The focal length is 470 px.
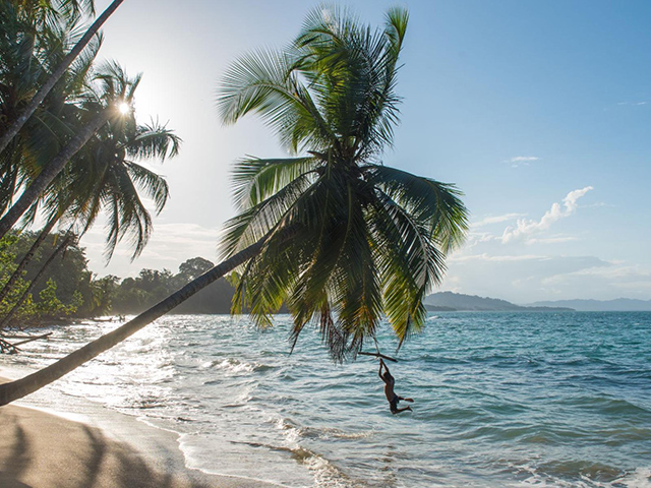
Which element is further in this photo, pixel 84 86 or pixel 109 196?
pixel 109 196

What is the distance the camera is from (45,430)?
756 cm

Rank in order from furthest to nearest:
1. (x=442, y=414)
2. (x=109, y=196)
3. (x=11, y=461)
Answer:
(x=109, y=196) > (x=442, y=414) > (x=11, y=461)

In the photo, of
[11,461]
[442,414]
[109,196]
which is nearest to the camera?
[11,461]

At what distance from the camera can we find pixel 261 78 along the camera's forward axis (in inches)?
346

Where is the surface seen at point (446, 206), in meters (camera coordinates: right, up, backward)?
(1.98, 0.62, -7.94)

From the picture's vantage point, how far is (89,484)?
551 cm

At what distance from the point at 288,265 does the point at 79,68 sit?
27.9 ft

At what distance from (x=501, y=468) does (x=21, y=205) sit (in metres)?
9.21

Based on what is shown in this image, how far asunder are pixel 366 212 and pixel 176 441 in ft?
18.1

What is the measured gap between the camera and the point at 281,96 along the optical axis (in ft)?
29.6

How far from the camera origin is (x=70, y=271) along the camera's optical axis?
209ft

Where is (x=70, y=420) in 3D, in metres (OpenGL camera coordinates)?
(-4.94, -3.42, -8.84)

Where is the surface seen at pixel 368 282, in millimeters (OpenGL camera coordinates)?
(690, -616, -7677)

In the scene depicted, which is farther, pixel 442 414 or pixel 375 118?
pixel 442 414

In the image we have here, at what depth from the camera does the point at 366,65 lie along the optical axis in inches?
346

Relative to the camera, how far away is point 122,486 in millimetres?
5696

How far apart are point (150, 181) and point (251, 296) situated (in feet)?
33.3

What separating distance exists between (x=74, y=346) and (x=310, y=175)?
24.0 m

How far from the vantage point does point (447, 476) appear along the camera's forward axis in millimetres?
7857

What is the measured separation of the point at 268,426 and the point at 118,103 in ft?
33.6

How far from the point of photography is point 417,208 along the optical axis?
8170mm

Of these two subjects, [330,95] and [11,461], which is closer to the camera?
[11,461]
